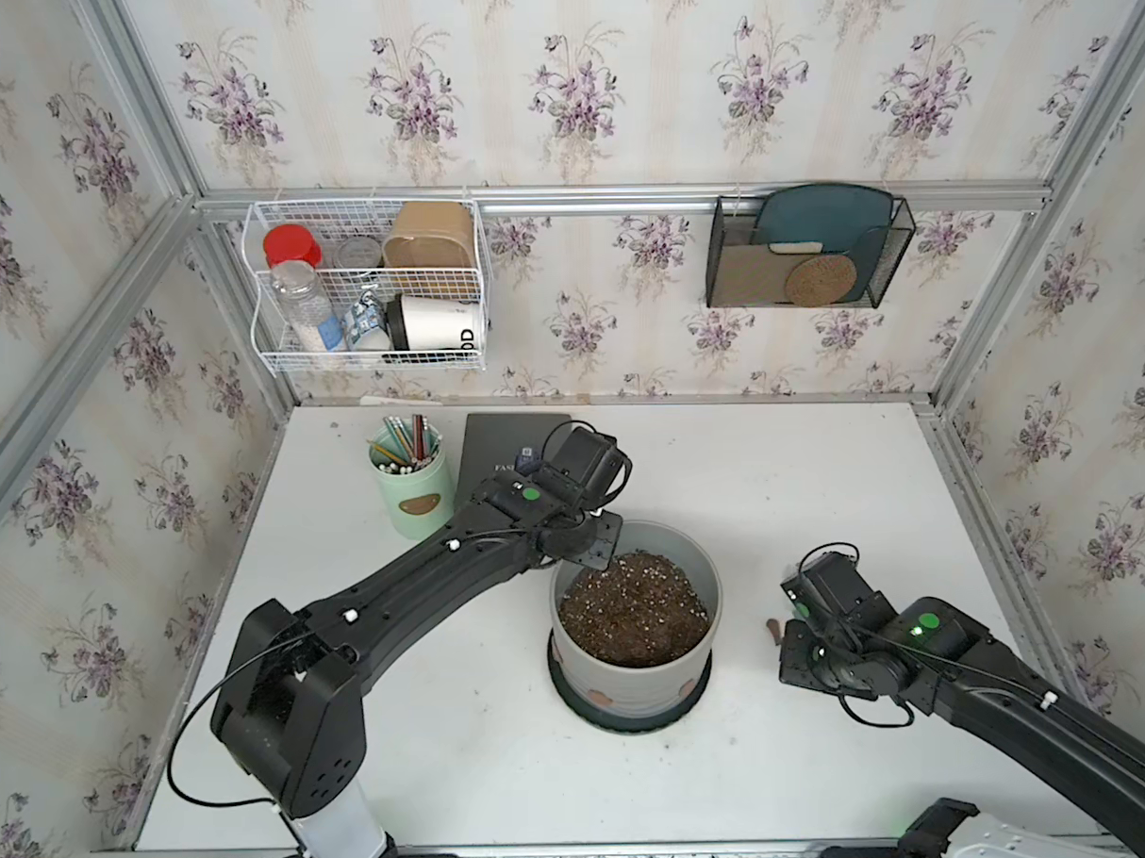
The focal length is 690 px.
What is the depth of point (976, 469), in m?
1.200
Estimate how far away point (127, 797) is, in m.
0.838
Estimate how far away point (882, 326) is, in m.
1.171
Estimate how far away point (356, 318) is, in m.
0.940
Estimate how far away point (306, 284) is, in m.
0.861
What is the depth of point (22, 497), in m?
0.699
